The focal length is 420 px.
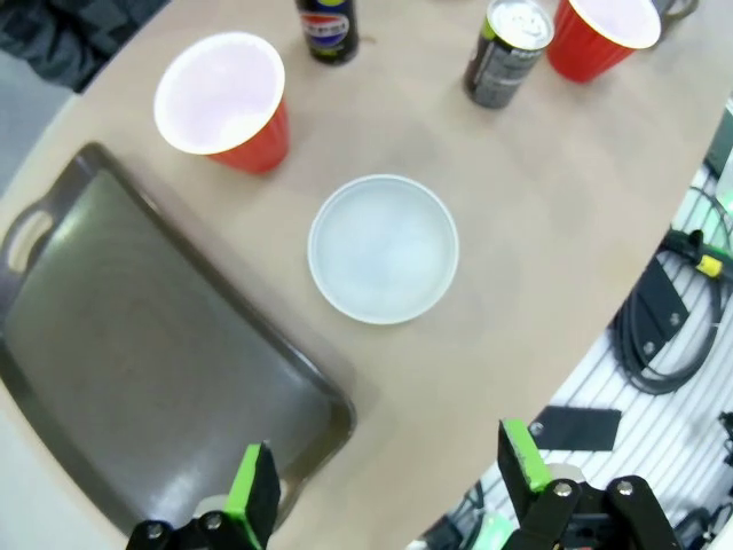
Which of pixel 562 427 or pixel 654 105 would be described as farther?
pixel 562 427

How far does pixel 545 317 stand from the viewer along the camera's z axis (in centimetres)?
33.0

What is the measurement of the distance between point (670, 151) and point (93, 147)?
56.8 centimetres

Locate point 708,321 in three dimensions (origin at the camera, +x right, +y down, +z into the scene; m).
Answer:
(0.540, 0.058, 0.475)

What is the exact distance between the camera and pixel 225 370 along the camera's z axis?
32.8 cm

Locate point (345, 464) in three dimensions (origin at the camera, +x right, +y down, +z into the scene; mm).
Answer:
(-11, 155, 334)

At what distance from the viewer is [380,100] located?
1.076 ft

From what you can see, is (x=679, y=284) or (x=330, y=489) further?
(x=679, y=284)

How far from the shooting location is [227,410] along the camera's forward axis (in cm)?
32.8

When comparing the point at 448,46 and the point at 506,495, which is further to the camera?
the point at 506,495

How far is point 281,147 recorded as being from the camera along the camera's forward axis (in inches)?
11.79

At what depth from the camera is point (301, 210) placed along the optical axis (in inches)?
12.95

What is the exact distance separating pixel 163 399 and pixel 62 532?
0.777 ft

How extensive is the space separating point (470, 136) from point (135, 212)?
298mm

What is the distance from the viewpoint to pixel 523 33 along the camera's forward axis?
209mm

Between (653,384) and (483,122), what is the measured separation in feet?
1.44

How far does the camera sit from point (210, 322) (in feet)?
1.07

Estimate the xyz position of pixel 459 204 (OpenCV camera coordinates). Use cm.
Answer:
(8.3, -6.5, 32.8)

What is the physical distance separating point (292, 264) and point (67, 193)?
0.24 meters

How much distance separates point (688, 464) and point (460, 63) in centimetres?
69.1

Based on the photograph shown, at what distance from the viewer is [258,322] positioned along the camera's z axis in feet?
1.07
